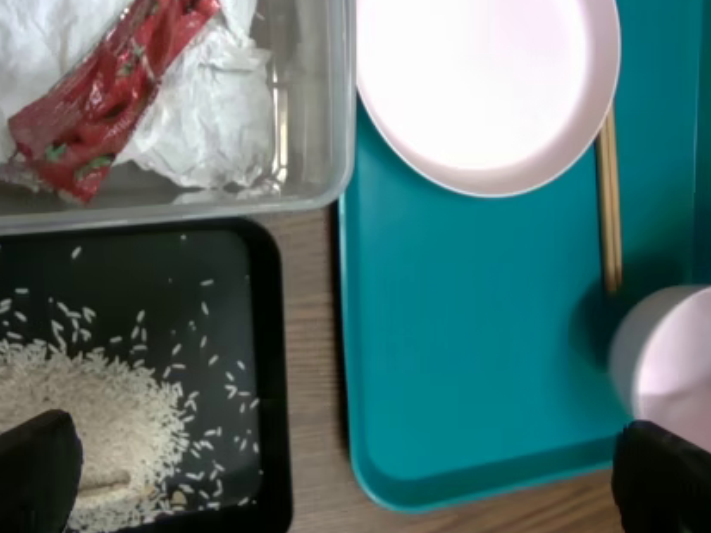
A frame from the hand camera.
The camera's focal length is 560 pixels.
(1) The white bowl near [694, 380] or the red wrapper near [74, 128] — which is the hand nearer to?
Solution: the red wrapper
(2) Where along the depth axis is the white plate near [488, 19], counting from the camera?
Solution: 35.4 centimeters
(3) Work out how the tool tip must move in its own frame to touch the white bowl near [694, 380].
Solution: 22.3 centimeters right, 16.5 centimeters down, 21.4 centimeters forward
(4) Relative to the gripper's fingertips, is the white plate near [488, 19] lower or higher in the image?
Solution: higher
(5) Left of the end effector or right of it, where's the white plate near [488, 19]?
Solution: right
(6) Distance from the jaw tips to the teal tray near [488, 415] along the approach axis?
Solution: 22.4 centimeters
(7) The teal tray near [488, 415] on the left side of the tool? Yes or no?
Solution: no
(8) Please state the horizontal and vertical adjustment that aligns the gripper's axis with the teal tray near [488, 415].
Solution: 9.6 centimeters right, 20.4 centimeters down
